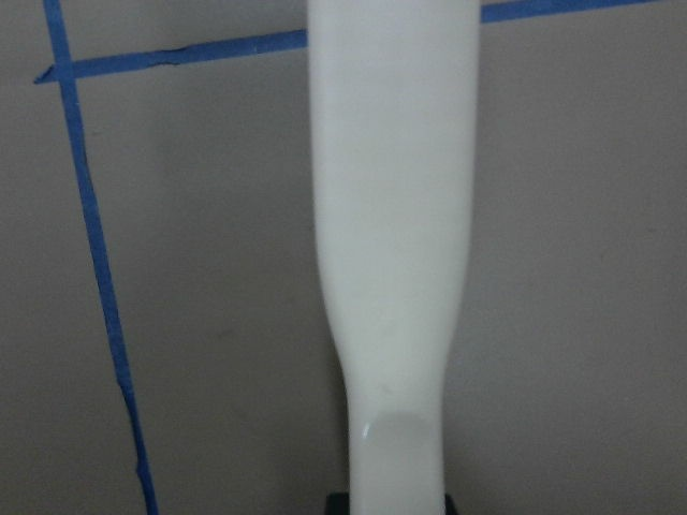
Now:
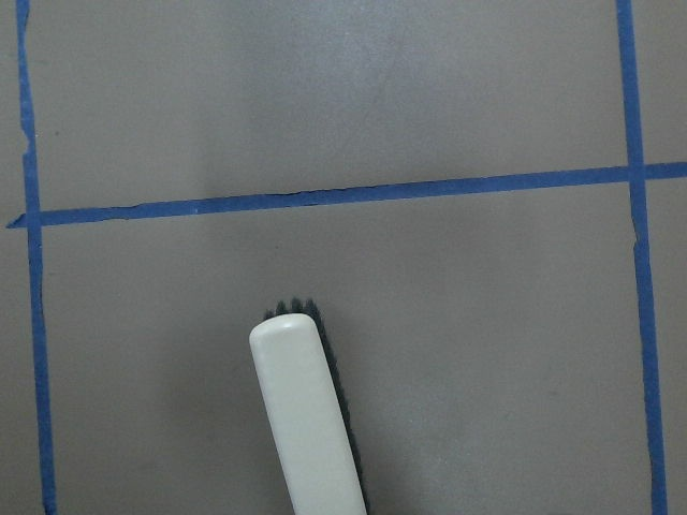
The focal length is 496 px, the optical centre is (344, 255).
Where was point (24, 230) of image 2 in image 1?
[55, 84]
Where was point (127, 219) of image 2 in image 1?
[175, 65]
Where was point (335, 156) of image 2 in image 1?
out of view
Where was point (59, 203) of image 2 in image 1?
[93, 50]
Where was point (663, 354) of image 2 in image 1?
out of view
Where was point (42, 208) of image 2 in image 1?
[74, 58]
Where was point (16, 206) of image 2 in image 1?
[42, 57]
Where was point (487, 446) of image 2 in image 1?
[576, 288]
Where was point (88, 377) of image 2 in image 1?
[151, 246]
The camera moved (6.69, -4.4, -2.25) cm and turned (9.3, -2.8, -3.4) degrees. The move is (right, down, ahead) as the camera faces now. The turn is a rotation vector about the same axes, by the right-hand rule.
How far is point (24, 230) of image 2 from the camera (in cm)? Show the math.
Match in image 1: (55, 84)
Lens distortion: small
With the camera's turn undone = (55, 84) rotated by (-9.3, 2.8, 3.4) degrees = (106, 158)
Disparity in x = 106 - 24 = 82 px
Pixels from centre = 106 - 344 = -238 px
Depth = (focal length * move right - pixels from centre * move ahead) / disparity = (496 * 6.69 - (-238) * (-2.25)) / 82 = (3318.24 - 535.5) / 82 = 2782.74 / 82 = 33.9 cm
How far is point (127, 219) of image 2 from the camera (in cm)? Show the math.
Match in image 1: (175, 65)
Lens distortion: small
With the camera's turn undone = (175, 65) rotated by (-9.3, 2.8, 3.4) degrees = (217, 146)
Disparity in x = 217 - 127 = 90 px
Pixels from centre = 217 - 344 = -127 px
Depth = (focal length * move right - pixels from centre * move ahead) / disparity = (496 * 6.69 - (-127) * (-2.25)) / 90 = (3318.24 - 285.75) / 90 = 3032.49 / 90 = 33.7 cm
